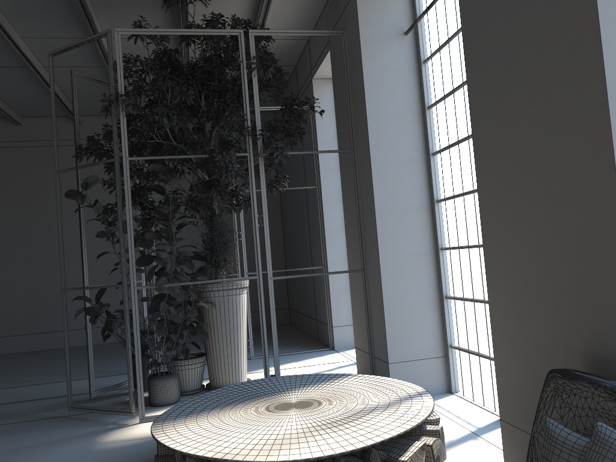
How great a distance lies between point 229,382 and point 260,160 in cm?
228

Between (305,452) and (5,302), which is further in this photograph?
(5,302)

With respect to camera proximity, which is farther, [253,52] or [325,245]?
[325,245]

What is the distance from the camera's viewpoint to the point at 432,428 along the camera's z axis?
9.78ft

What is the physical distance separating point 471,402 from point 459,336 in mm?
526

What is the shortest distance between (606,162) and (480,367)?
8.34ft

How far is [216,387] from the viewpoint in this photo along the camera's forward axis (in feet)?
17.8

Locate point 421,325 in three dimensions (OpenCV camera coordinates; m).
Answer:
(0.99, 0.83, 4.66)

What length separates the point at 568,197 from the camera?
2247 millimetres

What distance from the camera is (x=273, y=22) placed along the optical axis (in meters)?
6.86

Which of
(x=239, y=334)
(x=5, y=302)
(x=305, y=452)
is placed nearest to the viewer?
(x=305, y=452)

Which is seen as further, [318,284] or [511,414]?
[318,284]

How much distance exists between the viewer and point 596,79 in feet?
6.71

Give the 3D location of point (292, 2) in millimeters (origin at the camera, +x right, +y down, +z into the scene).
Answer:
(-183, -2727, 6355)

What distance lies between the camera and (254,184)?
4.82 m

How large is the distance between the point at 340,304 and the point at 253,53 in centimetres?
369

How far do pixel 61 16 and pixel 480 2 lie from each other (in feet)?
17.4

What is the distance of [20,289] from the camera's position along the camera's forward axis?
9.73 meters

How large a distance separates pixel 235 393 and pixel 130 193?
6.56 feet

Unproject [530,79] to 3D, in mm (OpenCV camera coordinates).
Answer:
(1017, -693, 2434)

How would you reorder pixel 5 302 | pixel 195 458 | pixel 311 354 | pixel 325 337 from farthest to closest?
pixel 5 302 > pixel 325 337 > pixel 311 354 > pixel 195 458

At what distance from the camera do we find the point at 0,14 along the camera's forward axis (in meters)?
5.98

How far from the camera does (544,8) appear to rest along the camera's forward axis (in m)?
2.31
